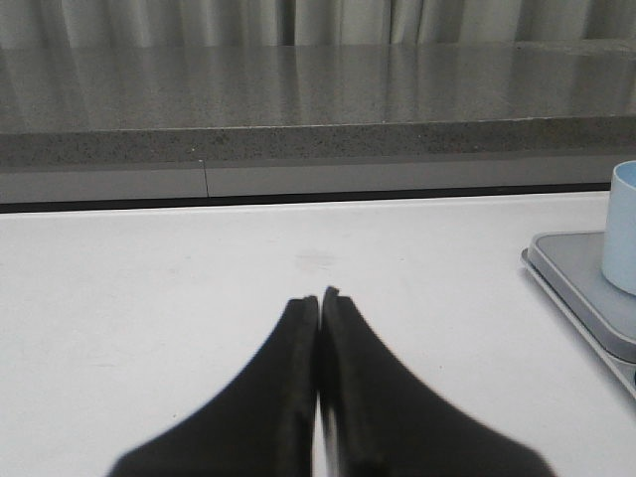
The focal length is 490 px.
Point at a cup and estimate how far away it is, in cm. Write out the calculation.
Position in the image: (619, 247)
Edge pixels: (619, 165), (619, 287)
Size in the image = 287 - 165 = 122 px
Real size ≈ 8.9 cm
Distance = focal length * real size / size in the image = 490 * 8.9 / 122 = 35.7 cm
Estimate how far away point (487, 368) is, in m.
0.344
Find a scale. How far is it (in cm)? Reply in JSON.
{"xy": [561, 260], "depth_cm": 39.7}
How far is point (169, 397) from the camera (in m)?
0.323
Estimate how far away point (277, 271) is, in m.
0.455
